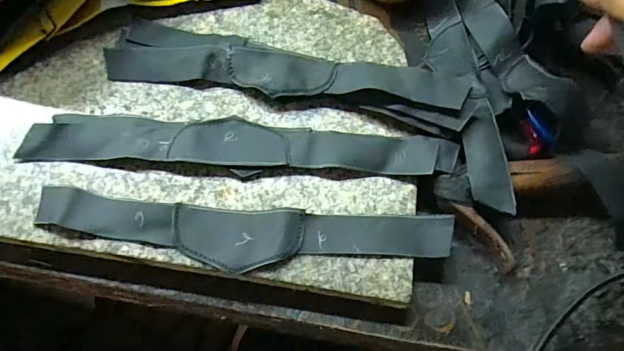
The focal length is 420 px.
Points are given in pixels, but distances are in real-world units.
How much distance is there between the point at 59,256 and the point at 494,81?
369 mm

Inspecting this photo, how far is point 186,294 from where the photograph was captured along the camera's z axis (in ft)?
0.982

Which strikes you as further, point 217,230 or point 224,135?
point 224,135

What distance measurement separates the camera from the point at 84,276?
302 mm

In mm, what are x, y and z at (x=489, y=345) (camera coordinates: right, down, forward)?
(117, 112, 280)

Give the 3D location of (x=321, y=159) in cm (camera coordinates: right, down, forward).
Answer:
(0.7, -1.2, 31.7)

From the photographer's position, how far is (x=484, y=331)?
0.285 meters

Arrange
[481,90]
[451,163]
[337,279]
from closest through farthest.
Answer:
[337,279] < [451,163] < [481,90]

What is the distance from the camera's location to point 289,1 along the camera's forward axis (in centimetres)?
40.5

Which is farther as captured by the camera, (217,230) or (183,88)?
(183,88)

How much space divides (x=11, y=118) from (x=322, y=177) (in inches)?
9.94

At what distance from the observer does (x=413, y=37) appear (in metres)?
0.416

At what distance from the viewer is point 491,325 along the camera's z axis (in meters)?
0.287

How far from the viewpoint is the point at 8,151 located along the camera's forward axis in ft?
1.064

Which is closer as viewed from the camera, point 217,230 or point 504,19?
point 217,230

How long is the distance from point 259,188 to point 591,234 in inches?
9.87

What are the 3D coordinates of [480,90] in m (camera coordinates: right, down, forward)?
(0.140, -0.071, 0.354)

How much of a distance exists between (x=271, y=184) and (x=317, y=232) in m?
0.051

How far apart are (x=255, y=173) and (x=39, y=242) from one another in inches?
6.12

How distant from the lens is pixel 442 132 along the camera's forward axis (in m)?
0.327

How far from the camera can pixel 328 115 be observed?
34.5cm

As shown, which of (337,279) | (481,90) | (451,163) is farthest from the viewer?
(481,90)
